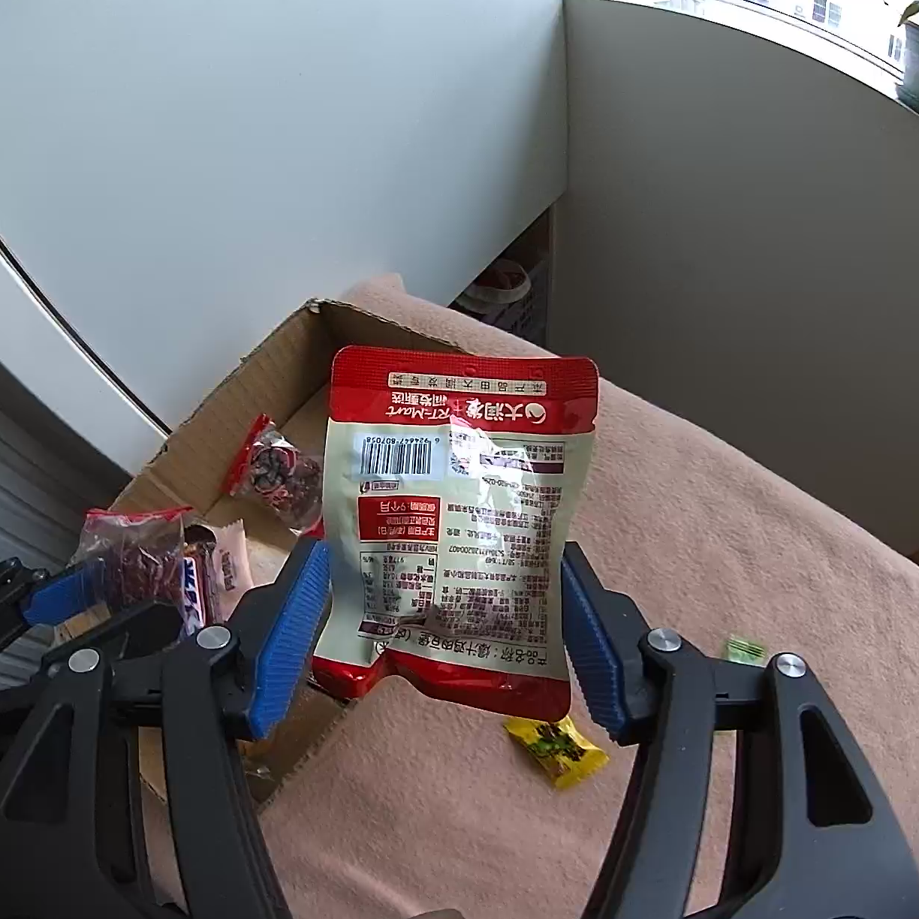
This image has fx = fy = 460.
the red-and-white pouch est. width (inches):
2.5
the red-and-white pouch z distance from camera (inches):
4.4
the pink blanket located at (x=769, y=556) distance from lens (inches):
7.9
